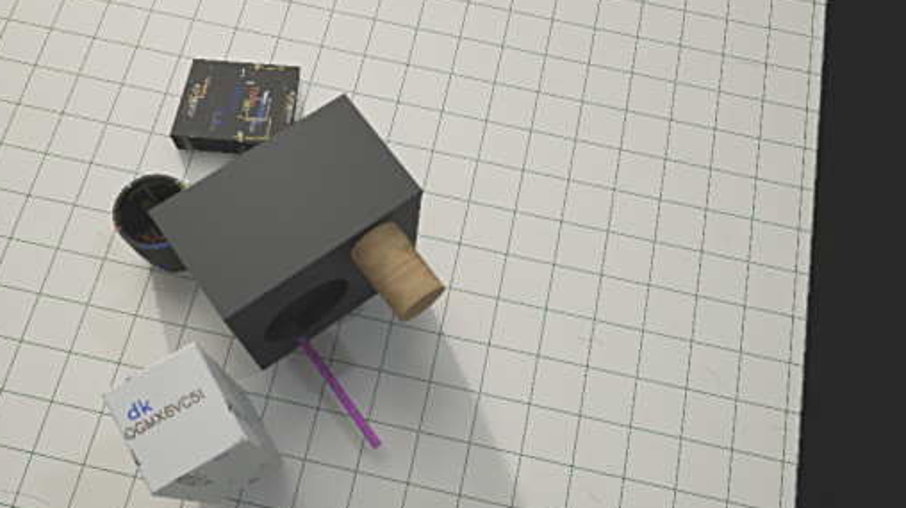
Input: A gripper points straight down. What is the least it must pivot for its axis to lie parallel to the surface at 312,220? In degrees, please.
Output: 90°
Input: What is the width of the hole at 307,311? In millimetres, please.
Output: 46 mm
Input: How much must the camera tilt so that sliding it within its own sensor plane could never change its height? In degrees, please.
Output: 22°
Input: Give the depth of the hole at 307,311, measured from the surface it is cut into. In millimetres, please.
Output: 8 mm
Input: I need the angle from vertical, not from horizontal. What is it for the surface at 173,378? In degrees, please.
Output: 90°
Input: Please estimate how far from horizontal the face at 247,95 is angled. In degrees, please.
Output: 14°
